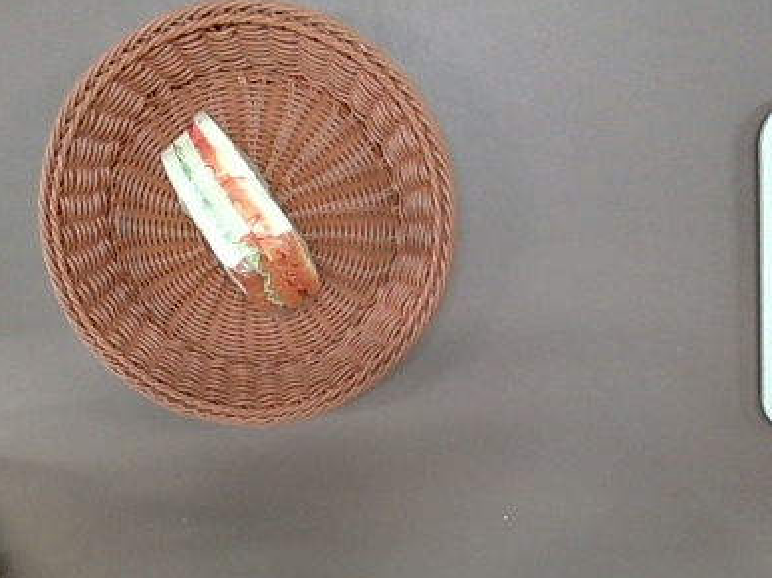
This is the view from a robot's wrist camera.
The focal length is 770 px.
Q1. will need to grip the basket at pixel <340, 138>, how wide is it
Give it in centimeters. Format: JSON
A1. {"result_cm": 29.0}

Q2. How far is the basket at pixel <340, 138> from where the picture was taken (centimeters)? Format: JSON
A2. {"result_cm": 56.6}

